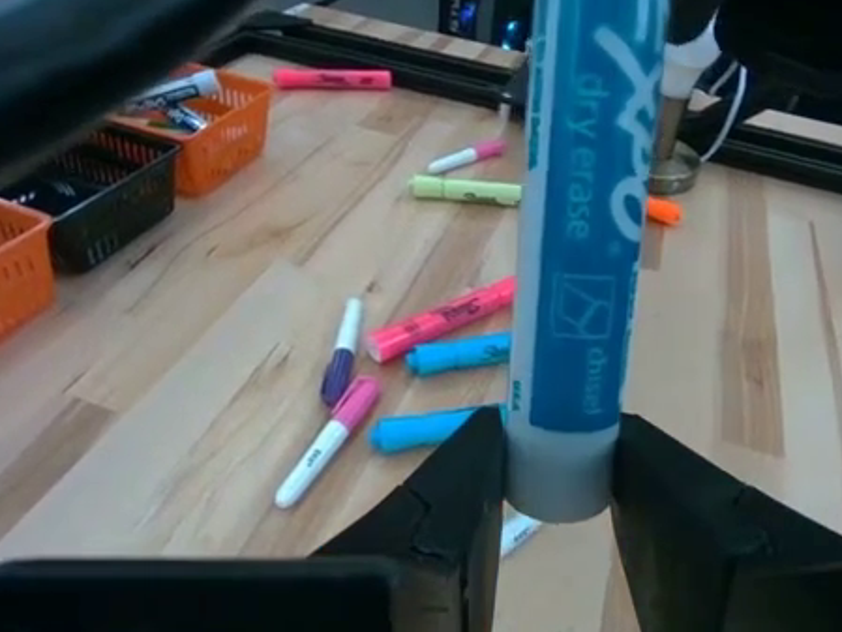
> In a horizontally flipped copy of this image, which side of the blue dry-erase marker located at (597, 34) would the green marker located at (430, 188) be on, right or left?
Right.
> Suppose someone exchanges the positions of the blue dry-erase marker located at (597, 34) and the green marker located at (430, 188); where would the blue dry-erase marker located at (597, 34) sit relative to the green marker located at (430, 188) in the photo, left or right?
Left.
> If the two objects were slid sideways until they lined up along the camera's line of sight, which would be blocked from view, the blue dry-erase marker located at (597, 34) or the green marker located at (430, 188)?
The green marker.
